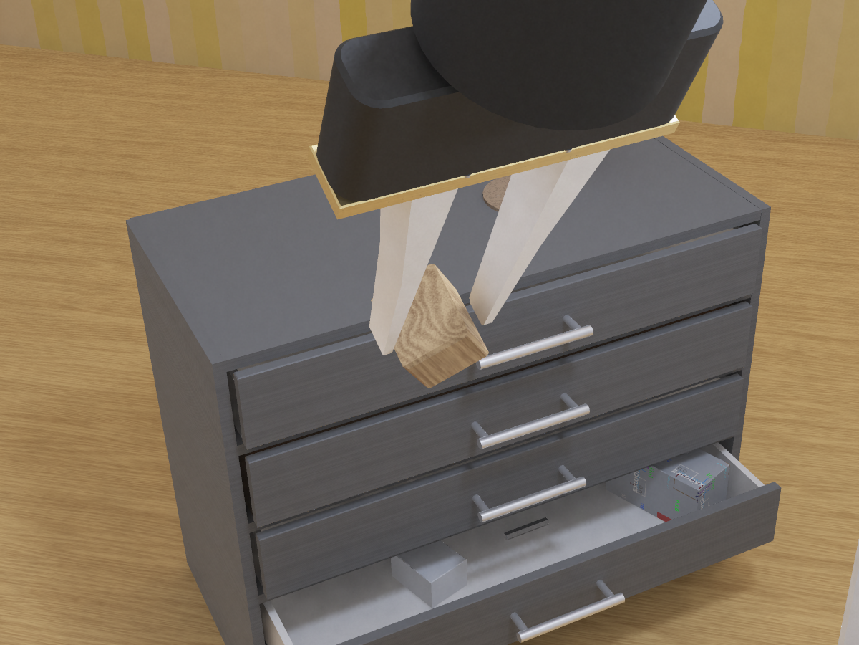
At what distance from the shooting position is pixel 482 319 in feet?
1.57

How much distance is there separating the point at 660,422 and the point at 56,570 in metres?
0.79

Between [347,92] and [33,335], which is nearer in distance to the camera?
[347,92]

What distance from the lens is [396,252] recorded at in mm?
411

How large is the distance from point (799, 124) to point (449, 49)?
2472 millimetres

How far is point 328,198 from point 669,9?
0.370ft

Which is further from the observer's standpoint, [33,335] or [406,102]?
[33,335]

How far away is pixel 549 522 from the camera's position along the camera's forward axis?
1540 millimetres

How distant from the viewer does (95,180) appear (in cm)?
258.5

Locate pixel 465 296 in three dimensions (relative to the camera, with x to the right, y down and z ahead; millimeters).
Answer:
(35, -25, 1250)

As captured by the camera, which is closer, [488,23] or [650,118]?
[488,23]

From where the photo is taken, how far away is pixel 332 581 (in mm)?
1468

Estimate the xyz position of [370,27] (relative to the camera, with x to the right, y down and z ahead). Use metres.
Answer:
(-0.130, -0.648, 2.865)

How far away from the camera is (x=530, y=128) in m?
0.36

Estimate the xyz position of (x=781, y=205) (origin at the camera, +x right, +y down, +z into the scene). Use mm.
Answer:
(651, -217, 2410)

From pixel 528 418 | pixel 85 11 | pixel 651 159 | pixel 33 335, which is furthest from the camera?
pixel 85 11

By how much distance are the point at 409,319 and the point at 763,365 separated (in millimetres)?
1607

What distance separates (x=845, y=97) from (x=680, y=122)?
1.094ft

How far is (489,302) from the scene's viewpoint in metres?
0.47

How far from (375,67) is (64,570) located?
1451 millimetres

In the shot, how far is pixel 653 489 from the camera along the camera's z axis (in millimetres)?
1523

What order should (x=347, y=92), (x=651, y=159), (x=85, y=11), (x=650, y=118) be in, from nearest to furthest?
1. (x=347, y=92)
2. (x=650, y=118)
3. (x=651, y=159)
4. (x=85, y=11)

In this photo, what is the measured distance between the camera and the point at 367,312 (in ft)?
4.02
